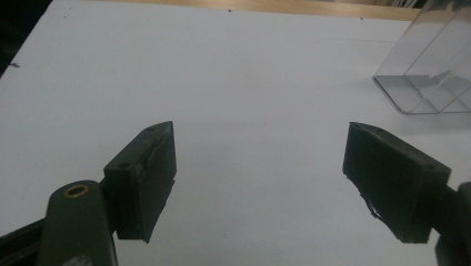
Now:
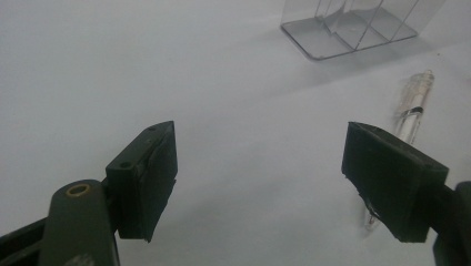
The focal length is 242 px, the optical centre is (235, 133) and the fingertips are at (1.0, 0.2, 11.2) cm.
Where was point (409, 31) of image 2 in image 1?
out of view
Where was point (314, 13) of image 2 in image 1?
[404, 72]
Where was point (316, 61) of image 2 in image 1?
[404, 114]
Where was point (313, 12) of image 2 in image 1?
[404, 71]
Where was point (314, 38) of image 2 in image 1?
[405, 94]
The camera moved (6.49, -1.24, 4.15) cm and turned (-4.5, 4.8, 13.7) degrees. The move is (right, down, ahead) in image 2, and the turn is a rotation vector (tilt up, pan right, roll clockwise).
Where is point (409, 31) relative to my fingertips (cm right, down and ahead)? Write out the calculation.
In image 1: out of view, so can't triangulate
Estimated depth ~ 22.0 cm
Right of the camera ~ 16.0 cm
Down from the camera ~ -9.4 cm
From the fingertips = (right, down, depth) - fingertips = (16.0, -9.4, 22.0) - (1.0, 0.2, 11.2) = (15.0, -9.6, 10.8) cm
If I closed now, would that point be between the fingertips? no
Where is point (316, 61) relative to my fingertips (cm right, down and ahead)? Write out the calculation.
In image 1: (404, 114)
Lens distortion: small
Without the rotation = (404, 114) rotated by (4.5, -4.8, -13.7) degrees = (367, 60)
Parallax in x = 367 - 316 = 51 px
Pixels from centre = 367 - 235 = 132 px
Depth = (focal length * move right - pixels from centre * move ahead) / parallax = (242 * 6.49 - 132 * 4.15) / 51 = (1570.58 - 547.8) / 51 = 1022.78 / 51 = 20.1 cm
Right of the camera = (x - centre x) * depth / focal length = (316 - 235) * 20.1 / 242 = 6.7 cm
Down from the camera = (y - centre y) * depth / focal length = (61 - 133) * 20.1 / 242 = -6.0 cm
From the fingertips = (right, down, depth) - fingertips = (6.7, -6.0, 20.1) - (1.0, 0.2, 11.2) = (5.7, -6.2, 8.9) cm
If I closed now, would that point be between the fingertips? no
